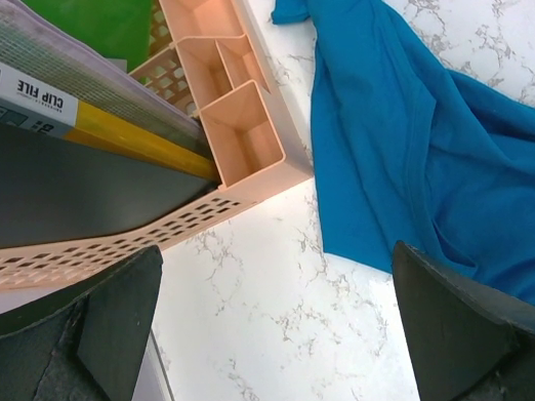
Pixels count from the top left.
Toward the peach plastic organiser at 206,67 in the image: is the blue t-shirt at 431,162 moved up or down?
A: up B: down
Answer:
A: up
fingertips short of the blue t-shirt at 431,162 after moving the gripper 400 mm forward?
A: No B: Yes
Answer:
A: No
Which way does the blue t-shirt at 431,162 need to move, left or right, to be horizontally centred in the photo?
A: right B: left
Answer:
B: left
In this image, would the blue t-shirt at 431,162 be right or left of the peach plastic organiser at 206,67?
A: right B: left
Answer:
A: right
